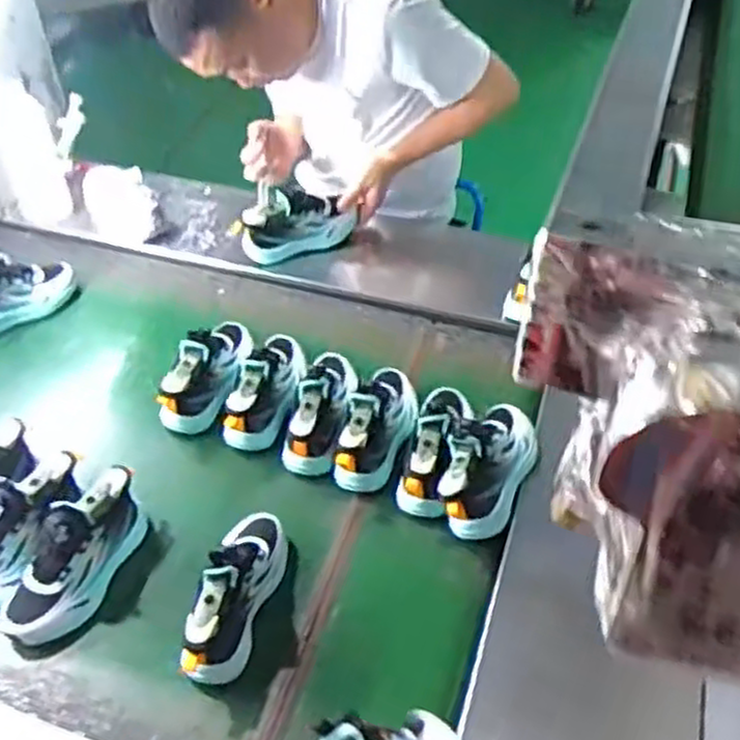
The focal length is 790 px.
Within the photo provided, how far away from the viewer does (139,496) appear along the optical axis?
1.011 m

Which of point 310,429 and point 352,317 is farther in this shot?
point 352,317

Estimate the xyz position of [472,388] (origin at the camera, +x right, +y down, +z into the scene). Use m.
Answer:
(0.157, 0.028, 1.207)

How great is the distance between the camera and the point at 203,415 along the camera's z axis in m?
1.136

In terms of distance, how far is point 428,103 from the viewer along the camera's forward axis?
1382 millimetres

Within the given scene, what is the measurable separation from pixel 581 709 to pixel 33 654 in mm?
630

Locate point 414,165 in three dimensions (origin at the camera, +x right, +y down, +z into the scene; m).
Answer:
(0.081, -0.375, 1.443)

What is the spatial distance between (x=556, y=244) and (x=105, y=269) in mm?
1143

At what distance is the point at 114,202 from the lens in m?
1.411

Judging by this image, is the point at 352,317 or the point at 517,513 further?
the point at 352,317

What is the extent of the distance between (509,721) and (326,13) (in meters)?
1.064

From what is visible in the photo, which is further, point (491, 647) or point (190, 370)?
point (190, 370)

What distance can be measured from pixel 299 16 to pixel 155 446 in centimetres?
72.4

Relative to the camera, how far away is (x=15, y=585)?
949mm

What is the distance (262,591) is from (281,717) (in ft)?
0.467

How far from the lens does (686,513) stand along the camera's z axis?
1.165ft

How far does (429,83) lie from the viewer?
1334 mm

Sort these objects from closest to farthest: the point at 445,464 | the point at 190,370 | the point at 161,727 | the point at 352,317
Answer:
the point at 161,727
the point at 445,464
the point at 190,370
the point at 352,317

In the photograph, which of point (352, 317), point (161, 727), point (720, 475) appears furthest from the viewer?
point (352, 317)

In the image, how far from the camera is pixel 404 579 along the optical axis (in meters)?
0.990

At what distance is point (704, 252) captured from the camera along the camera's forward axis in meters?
0.363

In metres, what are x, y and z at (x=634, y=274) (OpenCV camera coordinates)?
(0.124, -0.045, 0.368)

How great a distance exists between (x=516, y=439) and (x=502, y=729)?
0.365 meters
